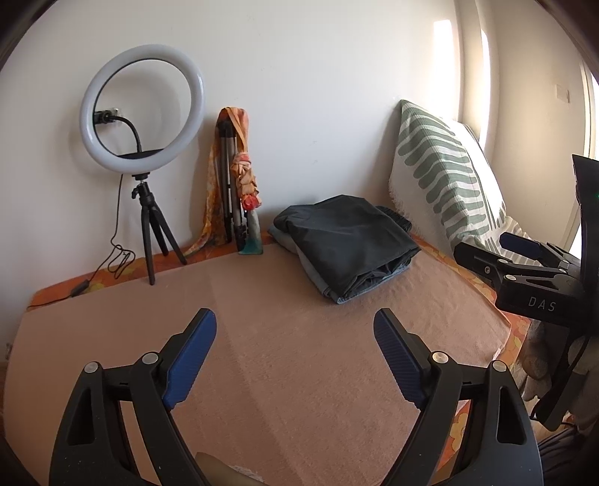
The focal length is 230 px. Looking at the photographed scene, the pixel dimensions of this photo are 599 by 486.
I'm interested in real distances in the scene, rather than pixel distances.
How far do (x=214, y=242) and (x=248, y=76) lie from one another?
1.385 ft

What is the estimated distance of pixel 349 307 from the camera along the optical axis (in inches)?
15.83

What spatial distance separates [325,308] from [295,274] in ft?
0.361

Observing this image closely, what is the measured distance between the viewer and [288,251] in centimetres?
55.0

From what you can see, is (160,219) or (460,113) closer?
(160,219)

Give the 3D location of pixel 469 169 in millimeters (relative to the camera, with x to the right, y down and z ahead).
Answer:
(688, -306, 670)

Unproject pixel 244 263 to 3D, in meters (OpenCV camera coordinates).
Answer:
(-0.113, 0.036, 0.505)

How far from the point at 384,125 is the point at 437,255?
17.95 inches

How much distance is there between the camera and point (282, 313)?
0.388m

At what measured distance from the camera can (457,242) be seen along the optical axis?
55.4cm

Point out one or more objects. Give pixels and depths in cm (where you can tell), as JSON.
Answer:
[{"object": "ring light", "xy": [143, 113]}, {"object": "folded pants", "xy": [346, 245], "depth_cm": 45.2}]

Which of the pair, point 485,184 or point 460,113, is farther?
point 460,113

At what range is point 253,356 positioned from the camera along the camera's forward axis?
1.021 feet

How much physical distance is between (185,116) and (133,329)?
0.445m

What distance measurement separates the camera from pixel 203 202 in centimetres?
52.7

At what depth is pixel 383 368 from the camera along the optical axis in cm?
28.8

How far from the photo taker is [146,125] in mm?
365

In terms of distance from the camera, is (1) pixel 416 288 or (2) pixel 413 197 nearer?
(1) pixel 416 288
